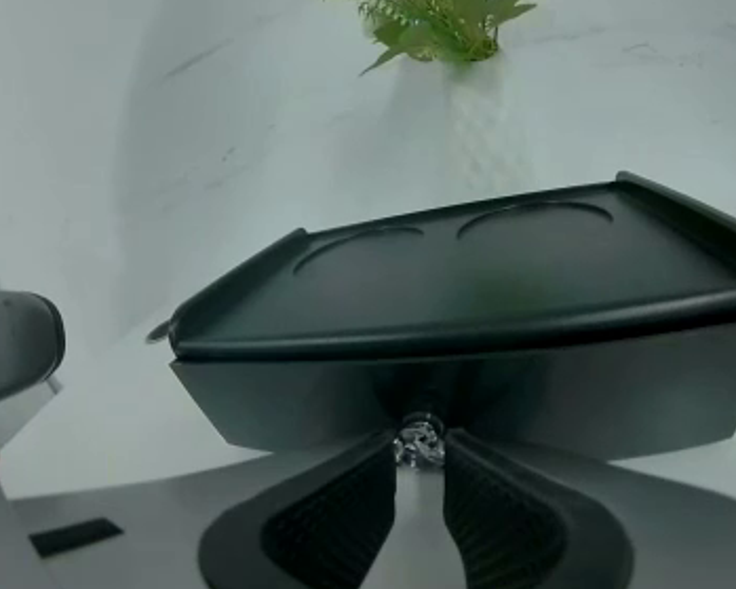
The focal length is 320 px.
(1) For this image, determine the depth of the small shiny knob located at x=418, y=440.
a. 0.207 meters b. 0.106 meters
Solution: b
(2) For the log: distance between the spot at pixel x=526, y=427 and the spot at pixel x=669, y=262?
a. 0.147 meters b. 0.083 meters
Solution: b
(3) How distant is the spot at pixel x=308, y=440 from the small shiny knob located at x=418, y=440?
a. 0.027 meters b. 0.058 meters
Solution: b
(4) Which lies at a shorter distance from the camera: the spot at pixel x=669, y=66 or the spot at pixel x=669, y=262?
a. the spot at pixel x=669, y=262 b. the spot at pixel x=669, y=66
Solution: a
